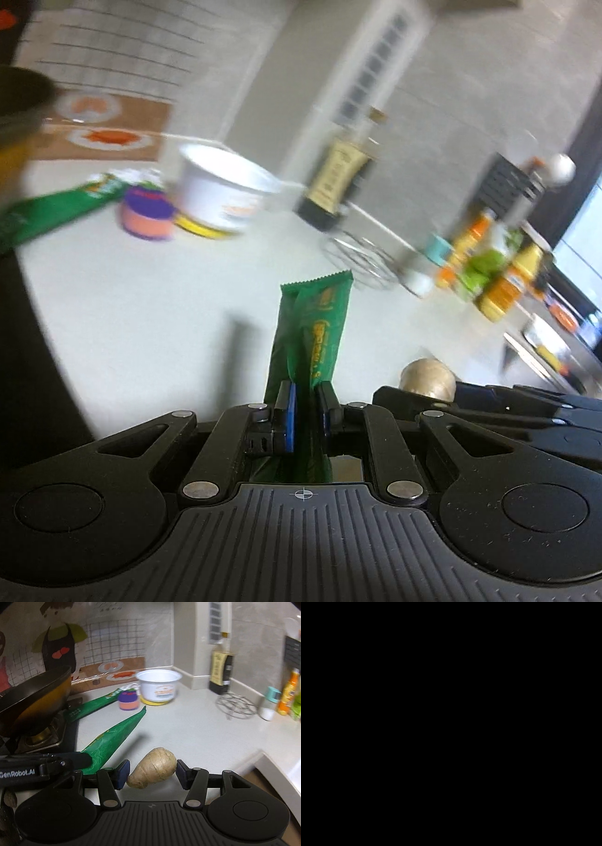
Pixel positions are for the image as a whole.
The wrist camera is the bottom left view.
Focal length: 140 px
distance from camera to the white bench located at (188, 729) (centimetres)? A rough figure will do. Measured from the camera, the white bench located at (188, 729) is 37 centimetres away.
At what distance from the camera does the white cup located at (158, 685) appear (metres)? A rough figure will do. The camera sees the white cup located at (158, 685) at a depth of 0.40 metres.
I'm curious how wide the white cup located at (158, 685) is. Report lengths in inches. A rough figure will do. From the image, the width of the white cup located at (158, 685) is estimated at 5 inches.
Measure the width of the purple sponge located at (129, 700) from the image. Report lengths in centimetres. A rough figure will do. The purple sponge located at (129, 700) is approximately 7 centimetres in width.
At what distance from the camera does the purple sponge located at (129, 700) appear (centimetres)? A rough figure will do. In this image, the depth of the purple sponge located at (129, 700) is roughly 44 centimetres.
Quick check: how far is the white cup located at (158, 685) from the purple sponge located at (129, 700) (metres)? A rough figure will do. The direct distance between the white cup located at (158, 685) and the purple sponge located at (129, 700) works out to 0.11 metres.
